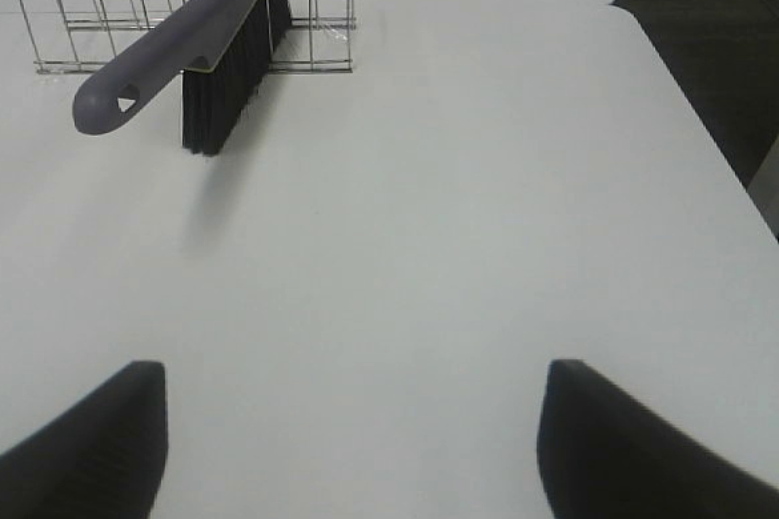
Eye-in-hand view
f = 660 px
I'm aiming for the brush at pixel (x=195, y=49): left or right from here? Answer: Left.
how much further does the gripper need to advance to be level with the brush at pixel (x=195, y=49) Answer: 15.1 in.
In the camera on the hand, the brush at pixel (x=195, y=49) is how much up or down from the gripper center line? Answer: 1.0 in up.
